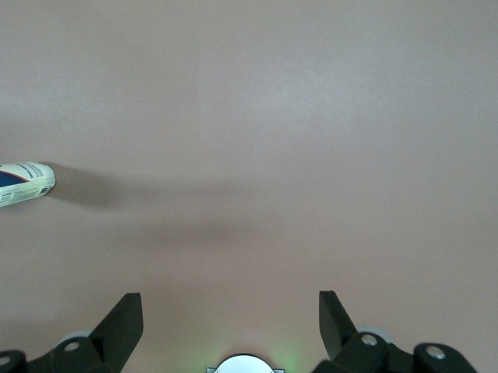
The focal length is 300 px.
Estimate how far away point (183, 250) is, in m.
0.658
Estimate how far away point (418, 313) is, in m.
0.672
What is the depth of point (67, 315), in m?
0.694
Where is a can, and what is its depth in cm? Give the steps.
Position in the image: (25, 183)
Edges: (24, 162), (29, 199)
Size in pixels = √((29 − 24)² + (199 − 162)²) = 37 px
Physical size ≈ 7.3 cm
Depth = focal length × physical size / size in pixels = 300 × 7.3 / 37 = 59.2 cm
